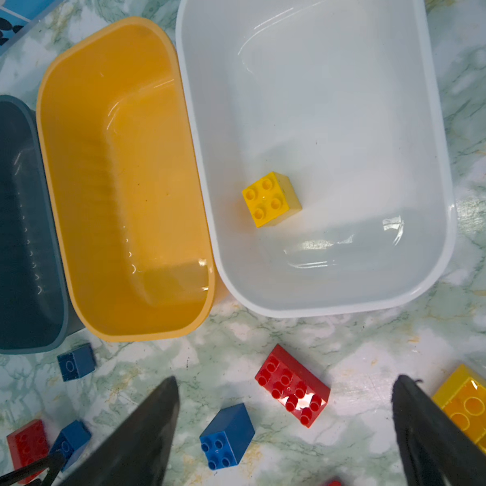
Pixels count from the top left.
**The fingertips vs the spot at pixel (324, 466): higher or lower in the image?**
Higher

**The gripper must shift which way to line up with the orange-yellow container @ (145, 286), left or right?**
Left

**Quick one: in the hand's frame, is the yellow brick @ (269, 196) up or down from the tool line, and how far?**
18 millimeters up

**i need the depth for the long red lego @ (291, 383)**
247 millimeters

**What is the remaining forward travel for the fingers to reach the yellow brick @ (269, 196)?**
143 millimeters

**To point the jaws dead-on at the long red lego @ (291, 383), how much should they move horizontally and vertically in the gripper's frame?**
9 millimeters right and 135 millimeters down

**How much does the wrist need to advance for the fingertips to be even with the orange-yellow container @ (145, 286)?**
192 millimeters

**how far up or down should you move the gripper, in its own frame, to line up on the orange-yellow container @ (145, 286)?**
98 millimeters down

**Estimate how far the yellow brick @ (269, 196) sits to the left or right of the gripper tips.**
8 millimeters left

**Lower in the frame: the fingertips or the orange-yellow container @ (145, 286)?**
The fingertips

